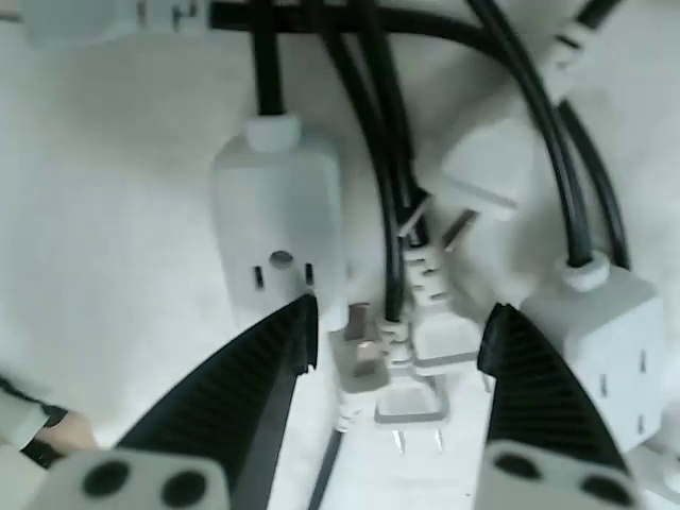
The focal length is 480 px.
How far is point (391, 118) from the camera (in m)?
0.105
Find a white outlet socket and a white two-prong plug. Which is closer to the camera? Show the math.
White outlet socket: at (278, 227), depth ≈ 10.8 cm
White two-prong plug: at (420, 394), depth ≈ 14.1 cm
Compare the depths: 10.8 < 14.1
Closer to the camera: white outlet socket
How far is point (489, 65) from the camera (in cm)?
9.9
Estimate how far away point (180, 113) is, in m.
0.115
